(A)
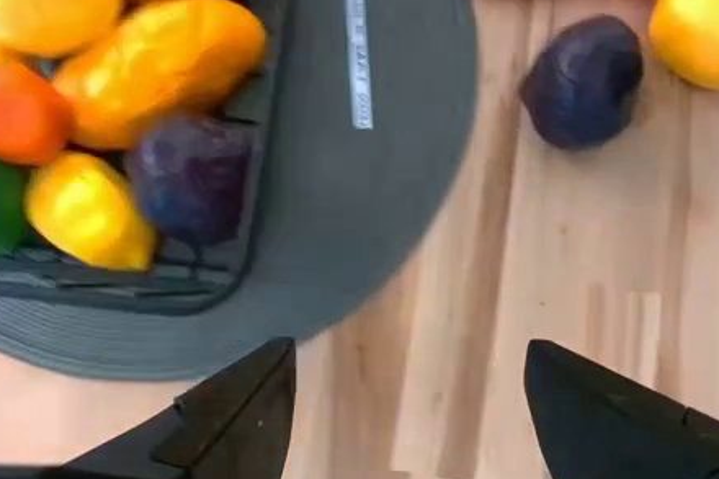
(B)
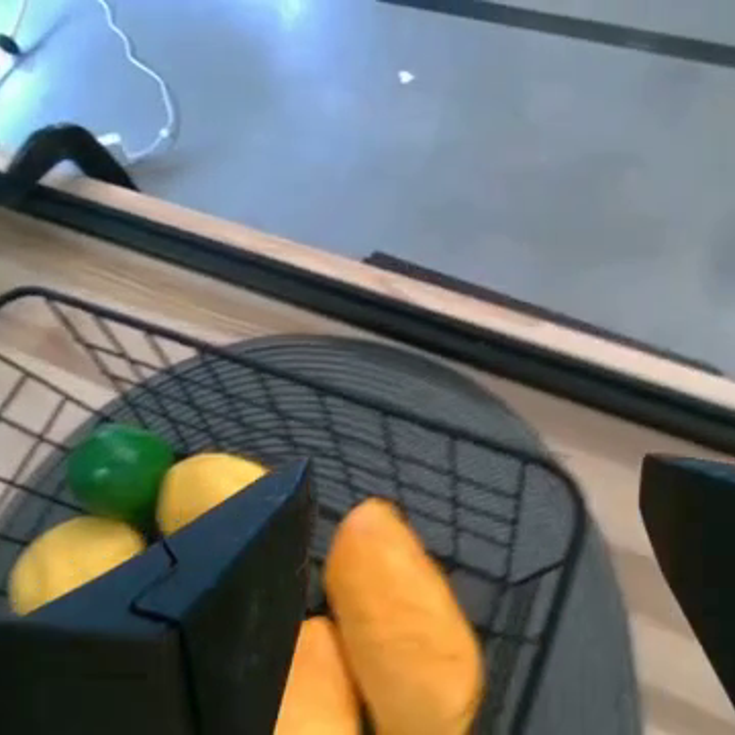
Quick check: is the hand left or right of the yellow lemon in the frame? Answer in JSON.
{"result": "right"}
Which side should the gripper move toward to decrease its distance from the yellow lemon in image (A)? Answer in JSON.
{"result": "right"}
